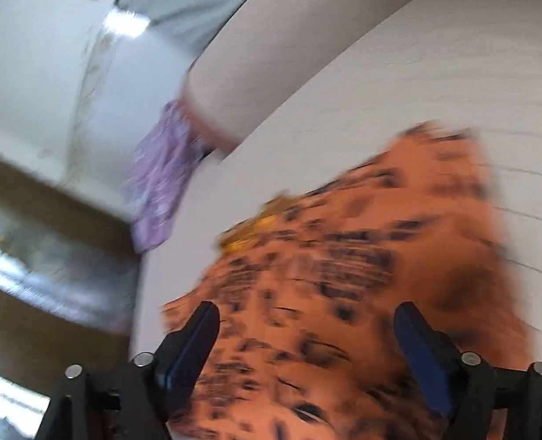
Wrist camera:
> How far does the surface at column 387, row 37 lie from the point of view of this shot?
Around 31.7 cm.
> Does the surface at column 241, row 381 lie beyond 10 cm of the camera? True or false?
True.
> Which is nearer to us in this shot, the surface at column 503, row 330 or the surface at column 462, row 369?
The surface at column 462, row 369.
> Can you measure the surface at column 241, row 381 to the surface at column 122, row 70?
Around 99.2 cm.
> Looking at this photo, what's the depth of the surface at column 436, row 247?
Around 14.0 cm.
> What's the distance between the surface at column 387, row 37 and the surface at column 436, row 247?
Around 35.5 cm.
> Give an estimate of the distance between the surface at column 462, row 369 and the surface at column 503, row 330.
Around 7.1 cm.
